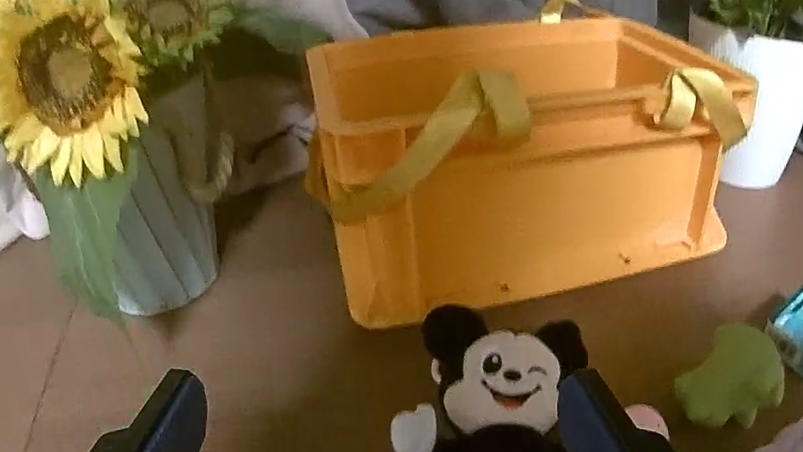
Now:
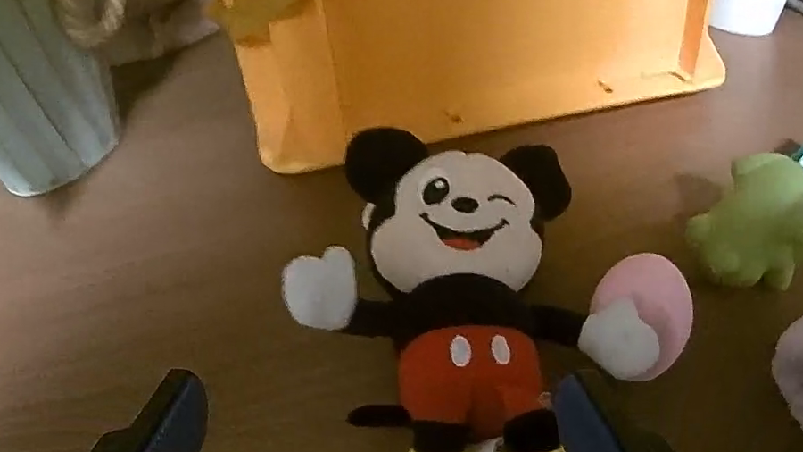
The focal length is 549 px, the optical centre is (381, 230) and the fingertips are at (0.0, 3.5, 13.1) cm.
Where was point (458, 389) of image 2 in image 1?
out of view
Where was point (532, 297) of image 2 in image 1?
[553, 438]
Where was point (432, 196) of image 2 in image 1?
[489, 368]
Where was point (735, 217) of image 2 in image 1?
[709, 377]
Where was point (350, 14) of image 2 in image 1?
[429, 210]
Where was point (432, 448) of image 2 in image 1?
out of view
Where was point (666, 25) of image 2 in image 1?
[677, 205]
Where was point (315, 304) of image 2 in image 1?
[410, 442]
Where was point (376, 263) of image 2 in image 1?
[447, 411]
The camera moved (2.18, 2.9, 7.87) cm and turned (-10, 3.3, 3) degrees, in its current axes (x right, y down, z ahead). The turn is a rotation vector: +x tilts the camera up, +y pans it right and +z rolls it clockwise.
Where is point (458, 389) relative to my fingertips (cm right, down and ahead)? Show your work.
Match in image 1: out of view, so can't triangulate
Depth ~ 14.5 cm
Right of the camera = (x - centre x) * depth / focal length = (458 - 381) * 14.5 / 549 = 2.0 cm
Down from the camera = (y - centre y) * depth / focal length = (389 - 230) * 14.5 / 549 = 4.2 cm
Offset = (right, down, depth) - fingertips = (2.0, 4.2, 14.5) - (0.0, 3.5, 13.1) = (2.0, 0.7, 1.4) cm
Between the fingers? maybe
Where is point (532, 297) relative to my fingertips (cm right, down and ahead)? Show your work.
Match in image 1: (553, 438)
Lens distortion: too large to triangulate
Depth ~ 20.7 cm
Right of the camera ~ 5.9 cm
Down from the camera ~ 2.6 cm
Offset = (right, down, depth) - fingertips = (5.9, 2.6, 20.7) - (0.0, 3.5, 13.1) = (5.9, -0.9, 7.6) cm
Between the fingers? no
